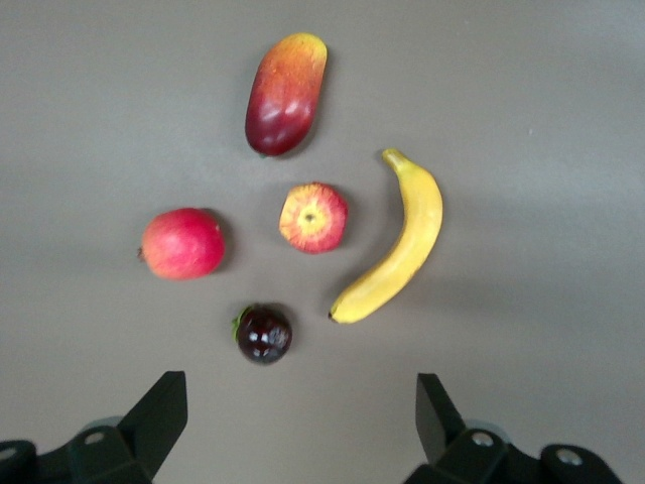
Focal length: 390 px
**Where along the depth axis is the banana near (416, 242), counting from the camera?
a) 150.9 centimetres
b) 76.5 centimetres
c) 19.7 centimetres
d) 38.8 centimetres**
d)

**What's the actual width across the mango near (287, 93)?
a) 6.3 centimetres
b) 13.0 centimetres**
a)

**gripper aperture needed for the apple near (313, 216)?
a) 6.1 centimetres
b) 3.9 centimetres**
a)

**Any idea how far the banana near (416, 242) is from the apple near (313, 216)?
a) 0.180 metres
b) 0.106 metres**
b)

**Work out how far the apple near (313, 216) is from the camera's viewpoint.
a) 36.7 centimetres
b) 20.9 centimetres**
a)

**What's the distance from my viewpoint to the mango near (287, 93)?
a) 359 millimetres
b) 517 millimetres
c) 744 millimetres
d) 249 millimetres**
a)

